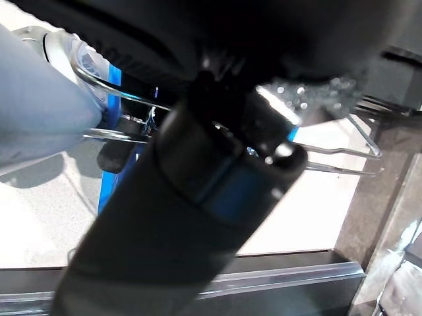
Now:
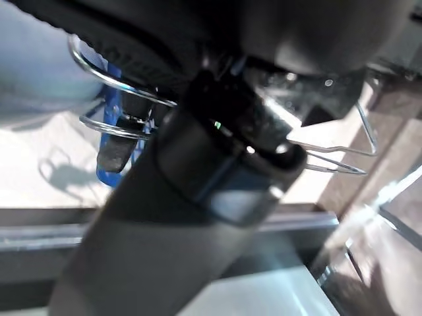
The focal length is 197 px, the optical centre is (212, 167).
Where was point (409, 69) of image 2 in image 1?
[404, 105]
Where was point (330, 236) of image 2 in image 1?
[358, 290]
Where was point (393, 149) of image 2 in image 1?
[406, 185]
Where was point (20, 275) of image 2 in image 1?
out of view
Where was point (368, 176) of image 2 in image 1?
[386, 216]
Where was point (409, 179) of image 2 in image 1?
out of view
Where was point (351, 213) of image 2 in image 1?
[375, 261]
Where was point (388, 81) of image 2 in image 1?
[384, 119]
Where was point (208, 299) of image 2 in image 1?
out of view
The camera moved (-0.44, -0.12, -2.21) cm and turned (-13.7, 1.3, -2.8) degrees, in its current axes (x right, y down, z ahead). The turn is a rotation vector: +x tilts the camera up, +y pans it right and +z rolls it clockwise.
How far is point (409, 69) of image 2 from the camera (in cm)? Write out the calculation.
In image 1: (404, 105)
Lens distortion: too large to triangulate
Depth by eye ~ 48.2 cm
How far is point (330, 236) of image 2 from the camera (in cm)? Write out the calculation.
In image 1: (358, 290)
Lens distortion: small
Without the rotation = (358, 290) rotated by (13.7, -1.3, 2.8) degrees = (332, 237)
Parallax in x = 332 - 330 = 2 px, too small to triangulate
Depth by eye ~ 80.7 cm
